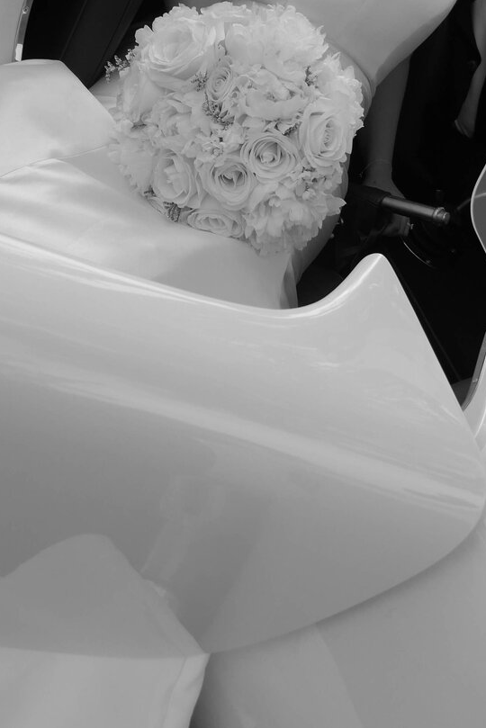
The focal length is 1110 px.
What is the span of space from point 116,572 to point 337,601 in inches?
8.3

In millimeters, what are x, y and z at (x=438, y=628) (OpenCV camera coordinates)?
(182, 242, 1067)

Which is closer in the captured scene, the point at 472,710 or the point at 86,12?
the point at 472,710

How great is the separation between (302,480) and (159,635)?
25 cm

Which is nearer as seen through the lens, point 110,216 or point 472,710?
point 472,710

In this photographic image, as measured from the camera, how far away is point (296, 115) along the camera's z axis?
1.21 m

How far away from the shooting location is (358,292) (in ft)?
3.63

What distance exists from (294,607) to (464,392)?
0.33 metres

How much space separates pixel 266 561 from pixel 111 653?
20cm

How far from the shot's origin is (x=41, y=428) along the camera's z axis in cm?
92

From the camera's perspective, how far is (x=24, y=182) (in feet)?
4.05

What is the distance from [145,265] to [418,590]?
0.44 metres

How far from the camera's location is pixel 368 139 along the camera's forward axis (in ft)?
6.18

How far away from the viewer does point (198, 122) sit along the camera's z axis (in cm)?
121

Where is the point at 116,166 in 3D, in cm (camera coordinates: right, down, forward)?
(-15, -23, 130)

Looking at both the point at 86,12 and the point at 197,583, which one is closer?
the point at 197,583

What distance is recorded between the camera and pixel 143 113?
126cm

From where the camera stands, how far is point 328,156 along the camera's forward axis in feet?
3.98

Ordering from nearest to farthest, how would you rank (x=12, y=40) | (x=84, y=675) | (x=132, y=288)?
(x=132, y=288) < (x=84, y=675) < (x=12, y=40)

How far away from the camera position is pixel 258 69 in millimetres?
1206

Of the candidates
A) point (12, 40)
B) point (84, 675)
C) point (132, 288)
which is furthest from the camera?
point (12, 40)

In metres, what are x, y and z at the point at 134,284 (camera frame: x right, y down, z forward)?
(-0.09, -0.07, 0.97)

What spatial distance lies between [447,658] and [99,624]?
33 centimetres
